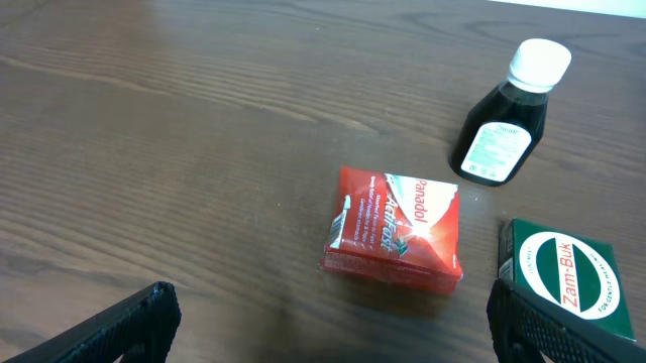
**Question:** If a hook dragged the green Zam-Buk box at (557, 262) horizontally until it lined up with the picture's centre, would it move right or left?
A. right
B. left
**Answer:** B.

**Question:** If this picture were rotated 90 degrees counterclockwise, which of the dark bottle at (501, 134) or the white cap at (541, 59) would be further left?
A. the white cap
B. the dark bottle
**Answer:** A.

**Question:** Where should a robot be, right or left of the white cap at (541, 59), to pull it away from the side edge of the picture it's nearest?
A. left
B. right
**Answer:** A.

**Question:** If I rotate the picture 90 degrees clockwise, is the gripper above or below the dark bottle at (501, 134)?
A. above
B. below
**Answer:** A.

